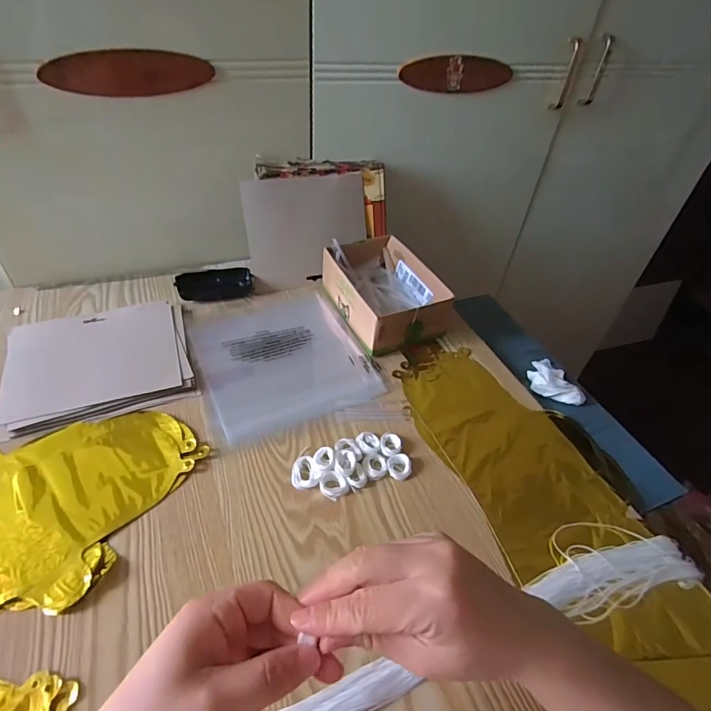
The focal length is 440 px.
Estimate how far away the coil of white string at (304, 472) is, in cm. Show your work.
Edges: (305, 455), (305, 489)
Physical span ≈ 3.6 cm
Span in pixels = 489 − 455 = 34 px
Distance = focal length × physical span / span in pixels = 440 × 3.6 / 34 = 46.6 cm
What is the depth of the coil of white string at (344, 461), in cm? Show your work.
Edges: (345, 449), (345, 476)
Physical span ≈ 2.9 cm
Span in pixels = 476 − 449 = 27 px
Distance = focal length × physical span / span in pixels = 440 × 2.9 / 27 = 47.3 cm
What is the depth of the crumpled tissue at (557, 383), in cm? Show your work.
Edges: (531, 362), (584, 403)
Physical span ≈ 9.0 cm
Span in pixels = √((584 − 531)² + (403 − 362)²) = 67 px
Distance = focal length × physical span / span in pixels = 440 × 9.0 / 67 = 59.1 cm
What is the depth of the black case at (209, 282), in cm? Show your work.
Edges: (176, 289), (253, 280)
Physical span ≈ 11.7 cm
Span in pixels = √((253 − 176)² + (289 − 280)²) = 78 px
Distance = focal length × physical span / span in pixels = 440 × 11.7 / 78 = 66.0 cm
